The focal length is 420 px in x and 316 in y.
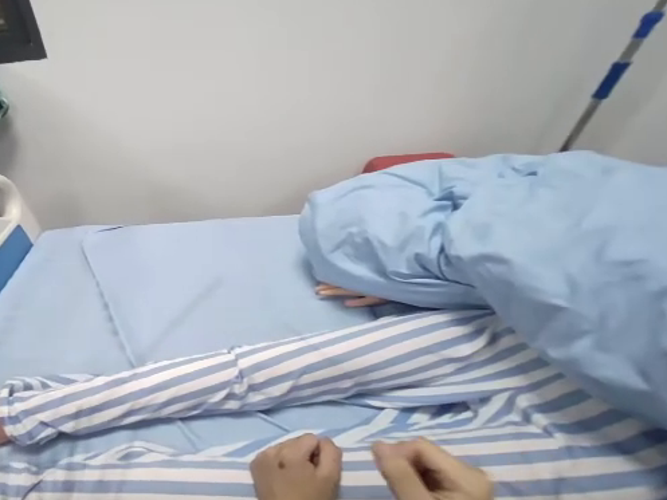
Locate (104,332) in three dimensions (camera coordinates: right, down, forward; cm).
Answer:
(-39.6, 19.3, 64.7)

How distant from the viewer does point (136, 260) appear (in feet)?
2.830

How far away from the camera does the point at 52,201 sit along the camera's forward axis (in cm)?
139.8

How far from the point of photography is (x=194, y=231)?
103.5 centimetres

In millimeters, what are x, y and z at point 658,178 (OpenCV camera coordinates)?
(310, -93, 590)

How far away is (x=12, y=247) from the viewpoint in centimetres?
79.6

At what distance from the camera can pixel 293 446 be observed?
405mm

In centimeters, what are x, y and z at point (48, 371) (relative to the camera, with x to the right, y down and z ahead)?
(-44.3, 25.7, 54.7)

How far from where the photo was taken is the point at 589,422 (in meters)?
0.541

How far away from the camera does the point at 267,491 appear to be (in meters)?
0.375

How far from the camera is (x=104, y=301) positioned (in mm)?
721

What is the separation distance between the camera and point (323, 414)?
23.81 inches

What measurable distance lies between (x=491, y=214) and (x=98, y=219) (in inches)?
50.62
